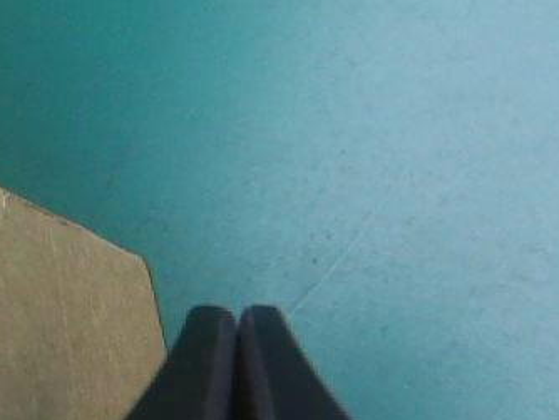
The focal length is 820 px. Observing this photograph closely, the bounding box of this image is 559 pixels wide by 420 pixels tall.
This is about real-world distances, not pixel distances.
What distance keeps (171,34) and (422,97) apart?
0.094m

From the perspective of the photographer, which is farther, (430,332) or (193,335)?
(430,332)

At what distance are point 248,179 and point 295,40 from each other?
0.175 feet

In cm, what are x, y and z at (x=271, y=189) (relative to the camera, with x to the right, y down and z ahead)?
(-0.3, -0.7, 28.8)

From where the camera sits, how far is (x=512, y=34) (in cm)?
28.9

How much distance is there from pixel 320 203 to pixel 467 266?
0.171 feet

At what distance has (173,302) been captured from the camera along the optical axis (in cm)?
28.5

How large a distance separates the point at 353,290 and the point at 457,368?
0.040m

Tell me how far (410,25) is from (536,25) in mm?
42

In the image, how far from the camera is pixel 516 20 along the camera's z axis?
0.290 meters

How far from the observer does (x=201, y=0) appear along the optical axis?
30.1 cm

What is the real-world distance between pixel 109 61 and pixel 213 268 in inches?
3.41

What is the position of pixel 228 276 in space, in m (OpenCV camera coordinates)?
(-0.018, 0.023, 0.285)

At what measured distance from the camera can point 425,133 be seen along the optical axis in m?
0.287

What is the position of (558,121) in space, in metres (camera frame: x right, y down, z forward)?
(0.093, -0.030, 0.284)

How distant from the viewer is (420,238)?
0.923 ft

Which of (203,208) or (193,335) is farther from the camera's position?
(203,208)

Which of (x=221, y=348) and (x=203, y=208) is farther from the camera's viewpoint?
(x=203, y=208)

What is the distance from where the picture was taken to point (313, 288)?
282 millimetres

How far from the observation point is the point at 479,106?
0.940 ft

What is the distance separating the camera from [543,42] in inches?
11.34
